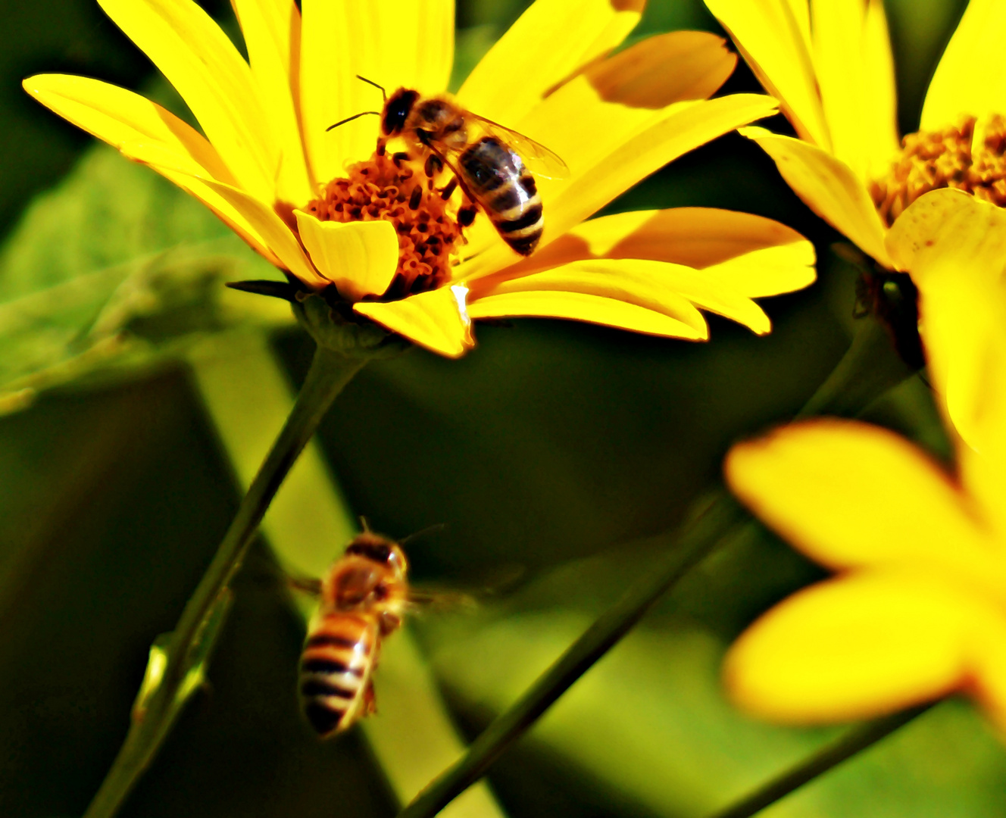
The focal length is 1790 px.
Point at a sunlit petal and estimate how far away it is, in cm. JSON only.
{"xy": [692, 247], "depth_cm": 12.5}
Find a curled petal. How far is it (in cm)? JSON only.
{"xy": [859, 500], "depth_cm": 10.1}
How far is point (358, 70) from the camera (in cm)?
13.8
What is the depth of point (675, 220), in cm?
12.6
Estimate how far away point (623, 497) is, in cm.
18.1
